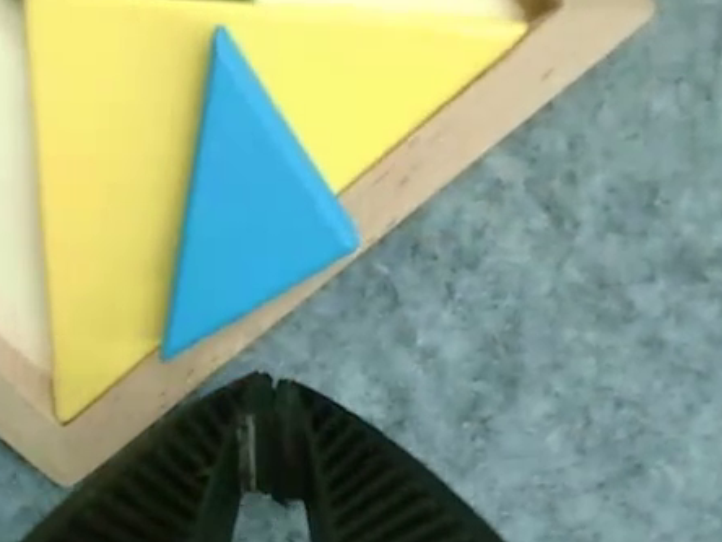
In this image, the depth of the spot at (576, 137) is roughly 11.7 cm.
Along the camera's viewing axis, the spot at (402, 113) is 10.4 cm out.
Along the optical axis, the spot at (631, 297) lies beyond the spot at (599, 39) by 2.4 cm.
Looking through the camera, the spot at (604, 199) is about 12.1 cm away.
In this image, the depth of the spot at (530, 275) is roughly 12.5 cm.
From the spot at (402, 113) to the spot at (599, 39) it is 2.9 cm.
